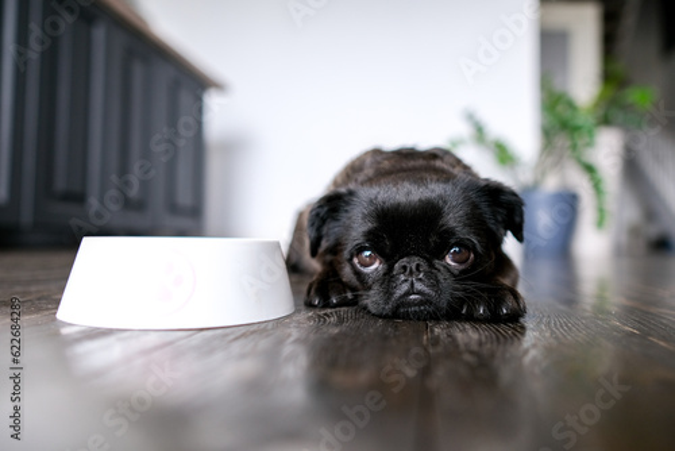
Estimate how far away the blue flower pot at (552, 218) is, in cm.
179.3
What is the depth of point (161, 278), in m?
0.420
